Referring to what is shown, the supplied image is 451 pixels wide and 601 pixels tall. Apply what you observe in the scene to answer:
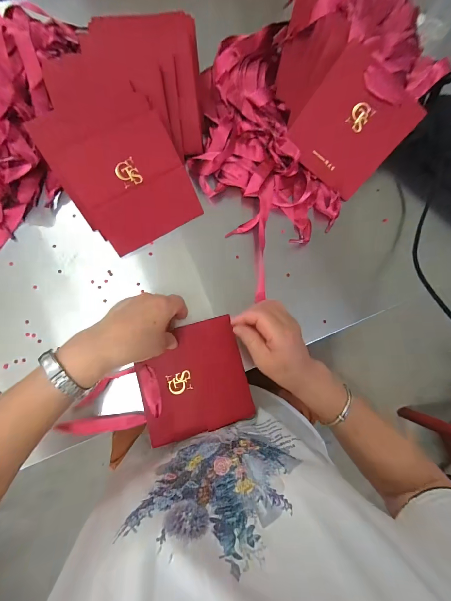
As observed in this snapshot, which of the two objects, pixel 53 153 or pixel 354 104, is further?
pixel 354 104

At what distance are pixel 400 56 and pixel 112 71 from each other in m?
0.373

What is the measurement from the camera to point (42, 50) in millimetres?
343

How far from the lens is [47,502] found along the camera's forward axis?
0.983 meters

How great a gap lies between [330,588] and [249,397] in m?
0.202

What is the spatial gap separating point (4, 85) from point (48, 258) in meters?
0.224

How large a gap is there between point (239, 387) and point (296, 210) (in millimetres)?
280

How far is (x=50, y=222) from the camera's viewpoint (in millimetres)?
377

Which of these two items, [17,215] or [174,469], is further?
[17,215]

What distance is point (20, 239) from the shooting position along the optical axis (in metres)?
0.373

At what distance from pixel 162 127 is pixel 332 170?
0.255 meters

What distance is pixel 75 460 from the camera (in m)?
1.084

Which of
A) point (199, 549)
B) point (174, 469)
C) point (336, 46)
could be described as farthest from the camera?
point (336, 46)

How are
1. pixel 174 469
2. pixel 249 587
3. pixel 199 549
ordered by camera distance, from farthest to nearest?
pixel 174 469 → pixel 199 549 → pixel 249 587

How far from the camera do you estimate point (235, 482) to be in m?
0.246

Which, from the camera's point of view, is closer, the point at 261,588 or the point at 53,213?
the point at 261,588

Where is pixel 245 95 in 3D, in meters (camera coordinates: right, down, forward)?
(0.029, -0.304, 0.385)

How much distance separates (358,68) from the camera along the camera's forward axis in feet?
1.106

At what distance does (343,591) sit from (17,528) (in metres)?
1.234

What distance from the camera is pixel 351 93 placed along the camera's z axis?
0.354m

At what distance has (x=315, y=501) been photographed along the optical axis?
20.9 cm

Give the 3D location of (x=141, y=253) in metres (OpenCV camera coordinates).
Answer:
(-0.122, -0.068, 0.376)

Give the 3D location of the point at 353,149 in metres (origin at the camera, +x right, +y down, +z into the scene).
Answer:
(0.189, -0.224, 0.384)
